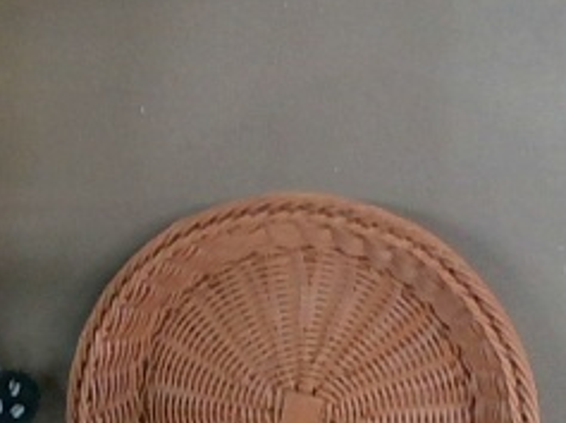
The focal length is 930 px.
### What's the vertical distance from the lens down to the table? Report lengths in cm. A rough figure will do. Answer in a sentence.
The camera is at 60 cm.

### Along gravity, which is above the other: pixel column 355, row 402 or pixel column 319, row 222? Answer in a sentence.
It's pixel column 319, row 222.

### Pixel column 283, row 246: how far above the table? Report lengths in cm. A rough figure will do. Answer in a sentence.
It's 2 cm up.

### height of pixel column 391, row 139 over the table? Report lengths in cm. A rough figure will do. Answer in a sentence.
It's 0 cm up.

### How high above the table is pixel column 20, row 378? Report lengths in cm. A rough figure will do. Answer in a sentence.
Its height is 2 cm.

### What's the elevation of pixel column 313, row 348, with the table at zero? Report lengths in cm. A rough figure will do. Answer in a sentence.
It's 2 cm up.

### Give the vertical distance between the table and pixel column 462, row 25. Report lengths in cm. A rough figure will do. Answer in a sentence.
It's 0 cm up.

